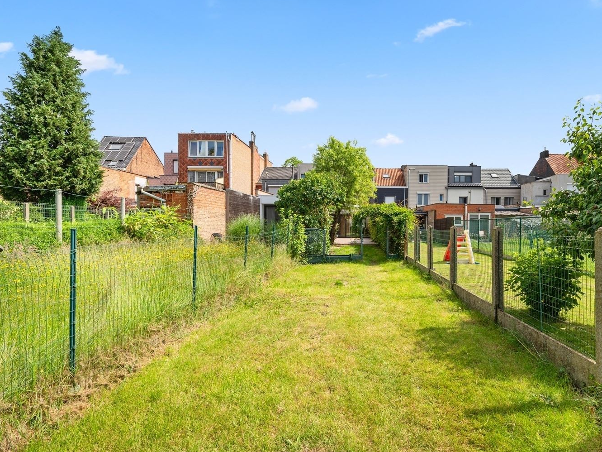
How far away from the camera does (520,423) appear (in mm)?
2926

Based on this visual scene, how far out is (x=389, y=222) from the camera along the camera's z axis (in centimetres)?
1543

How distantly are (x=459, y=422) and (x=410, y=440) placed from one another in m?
0.52

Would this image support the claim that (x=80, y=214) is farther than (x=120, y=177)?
No

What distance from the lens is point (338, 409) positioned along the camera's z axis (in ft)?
11.3

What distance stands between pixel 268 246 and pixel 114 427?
321 inches

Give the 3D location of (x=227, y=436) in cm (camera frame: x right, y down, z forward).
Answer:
(-58, 174, 315)

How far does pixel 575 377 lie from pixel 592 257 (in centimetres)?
163

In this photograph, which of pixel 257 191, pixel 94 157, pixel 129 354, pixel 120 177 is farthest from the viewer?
pixel 257 191

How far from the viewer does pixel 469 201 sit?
142 feet

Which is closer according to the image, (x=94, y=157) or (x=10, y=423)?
(x=10, y=423)

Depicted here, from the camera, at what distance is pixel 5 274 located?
15.7 feet

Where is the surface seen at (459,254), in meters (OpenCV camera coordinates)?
(6.62, 1.19, 14.64)

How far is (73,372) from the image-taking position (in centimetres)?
411

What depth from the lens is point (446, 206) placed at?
35005 mm

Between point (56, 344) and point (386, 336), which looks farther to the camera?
point (386, 336)

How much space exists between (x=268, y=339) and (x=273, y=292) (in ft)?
10.1

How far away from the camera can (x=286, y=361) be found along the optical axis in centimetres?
464

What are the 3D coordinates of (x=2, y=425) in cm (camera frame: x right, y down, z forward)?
(-229, 156, 321)

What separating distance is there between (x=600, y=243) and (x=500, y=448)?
2.13 meters

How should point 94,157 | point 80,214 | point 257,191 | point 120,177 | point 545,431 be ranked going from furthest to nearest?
1. point 257,191
2. point 120,177
3. point 94,157
4. point 80,214
5. point 545,431

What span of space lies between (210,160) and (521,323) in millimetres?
37130

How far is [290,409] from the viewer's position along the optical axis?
3.50 m
